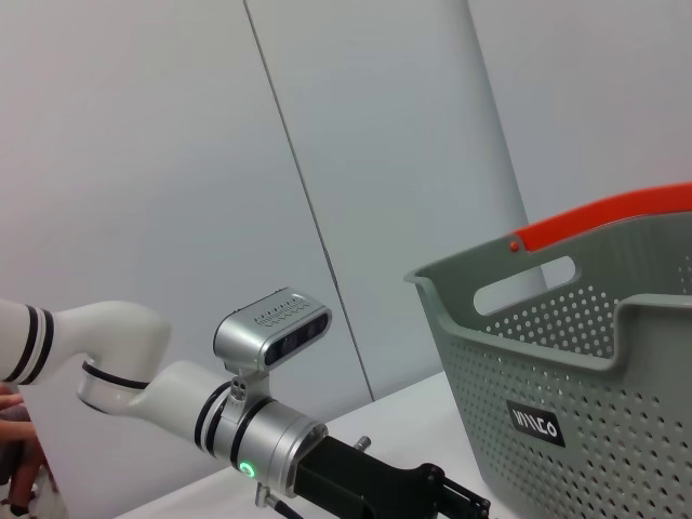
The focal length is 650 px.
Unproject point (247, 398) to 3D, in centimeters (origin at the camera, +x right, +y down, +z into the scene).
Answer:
(-7.8, 10.0, 48.4)

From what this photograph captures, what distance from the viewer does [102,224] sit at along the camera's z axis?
77.0 centimetres

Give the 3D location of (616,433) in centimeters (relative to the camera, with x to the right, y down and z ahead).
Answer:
(13.9, 9.0, 34.8)

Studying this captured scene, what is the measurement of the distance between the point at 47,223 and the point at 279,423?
431 millimetres

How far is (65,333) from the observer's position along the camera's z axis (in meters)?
0.52

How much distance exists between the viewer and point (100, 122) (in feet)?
2.50

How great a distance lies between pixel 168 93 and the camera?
0.78m

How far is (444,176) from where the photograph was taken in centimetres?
91.1

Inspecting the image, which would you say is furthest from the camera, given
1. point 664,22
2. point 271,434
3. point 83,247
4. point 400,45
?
point 400,45

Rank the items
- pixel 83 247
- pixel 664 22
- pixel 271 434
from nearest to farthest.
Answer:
pixel 271 434
pixel 664 22
pixel 83 247

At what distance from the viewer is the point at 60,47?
743 millimetres

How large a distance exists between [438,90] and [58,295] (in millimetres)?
548

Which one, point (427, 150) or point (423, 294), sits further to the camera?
point (427, 150)

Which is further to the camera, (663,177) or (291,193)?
(291,193)

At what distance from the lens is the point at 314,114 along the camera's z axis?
844 millimetres

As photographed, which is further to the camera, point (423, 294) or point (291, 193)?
point (291, 193)

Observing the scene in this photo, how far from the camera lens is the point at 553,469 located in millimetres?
418

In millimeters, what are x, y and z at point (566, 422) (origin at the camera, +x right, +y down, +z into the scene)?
(125, 94, 386)

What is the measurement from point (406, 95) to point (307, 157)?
0.16m

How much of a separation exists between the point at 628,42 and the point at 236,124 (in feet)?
1.47

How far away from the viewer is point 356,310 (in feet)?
2.90

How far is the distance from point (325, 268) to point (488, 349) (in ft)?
1.47

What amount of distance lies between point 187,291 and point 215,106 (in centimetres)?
22.9
